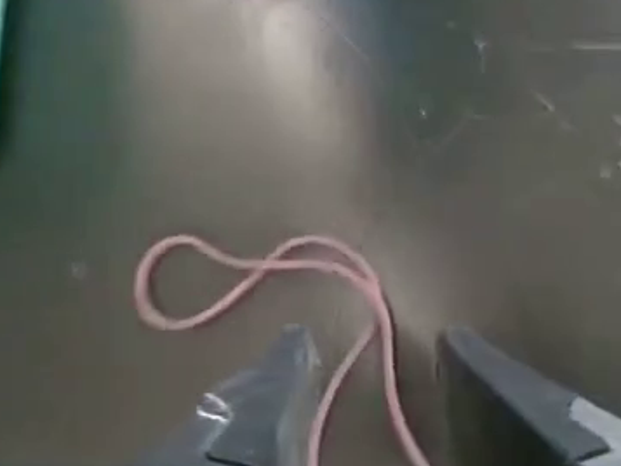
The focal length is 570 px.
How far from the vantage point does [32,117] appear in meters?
0.215

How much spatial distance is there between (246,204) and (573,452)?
130 millimetres

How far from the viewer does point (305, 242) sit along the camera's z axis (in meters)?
0.165

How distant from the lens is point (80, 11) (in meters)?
0.220

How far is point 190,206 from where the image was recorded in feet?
0.596

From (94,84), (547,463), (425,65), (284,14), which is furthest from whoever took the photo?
(94,84)

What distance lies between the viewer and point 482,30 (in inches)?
6.38

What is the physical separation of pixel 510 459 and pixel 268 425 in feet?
0.102

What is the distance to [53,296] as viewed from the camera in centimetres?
19.2

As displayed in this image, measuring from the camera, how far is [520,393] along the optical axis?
0.073m

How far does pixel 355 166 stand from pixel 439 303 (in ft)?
0.153

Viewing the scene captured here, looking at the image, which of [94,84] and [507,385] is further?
[94,84]

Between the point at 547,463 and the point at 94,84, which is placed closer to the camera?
the point at 547,463

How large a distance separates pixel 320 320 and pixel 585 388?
0.070m

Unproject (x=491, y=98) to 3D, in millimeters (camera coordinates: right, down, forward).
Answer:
(50, -37, 157)

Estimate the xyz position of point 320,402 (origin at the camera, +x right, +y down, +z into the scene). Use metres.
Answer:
(0.003, 0.046, 0.153)

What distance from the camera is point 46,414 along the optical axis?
0.182 meters
